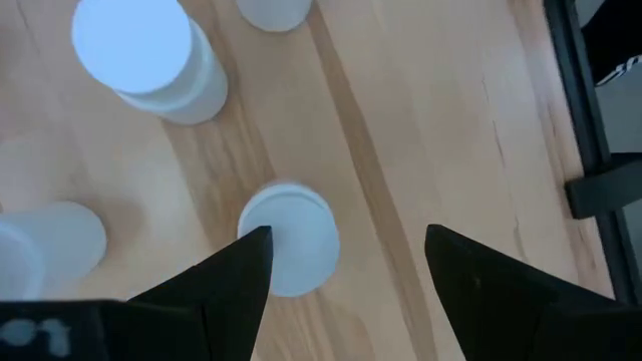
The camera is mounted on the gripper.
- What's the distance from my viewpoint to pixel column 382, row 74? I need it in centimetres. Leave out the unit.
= 18.4
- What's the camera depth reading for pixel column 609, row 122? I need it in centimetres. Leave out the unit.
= 20.8
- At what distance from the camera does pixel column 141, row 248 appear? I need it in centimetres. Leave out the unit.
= 17.2
